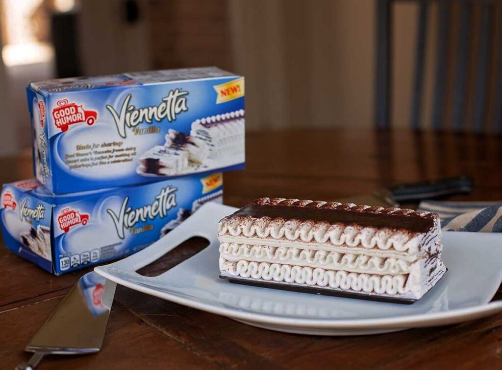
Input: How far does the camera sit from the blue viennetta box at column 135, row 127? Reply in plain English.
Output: The camera sees the blue viennetta box at column 135, row 127 at a depth of 101.9 cm.
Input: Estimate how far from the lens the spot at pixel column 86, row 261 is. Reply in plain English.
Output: From the viewpoint of this photo, the spot at pixel column 86, row 261 is 99.6 cm away.
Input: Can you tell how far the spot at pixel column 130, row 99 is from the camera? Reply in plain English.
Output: The spot at pixel column 130, row 99 appears at a camera distance of 101.1 cm.
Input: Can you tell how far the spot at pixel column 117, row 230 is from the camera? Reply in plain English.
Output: The camera sees the spot at pixel column 117, row 230 at a depth of 101.3 cm.
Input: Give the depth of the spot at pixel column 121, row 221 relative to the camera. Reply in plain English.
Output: In this image, the depth of the spot at pixel column 121, row 221 is roughly 101.2 cm.
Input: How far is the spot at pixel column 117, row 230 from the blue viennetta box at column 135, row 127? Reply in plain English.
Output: Measured point to point, the spot at pixel column 117, row 230 and the blue viennetta box at column 135, row 127 are 10.1 cm apart.
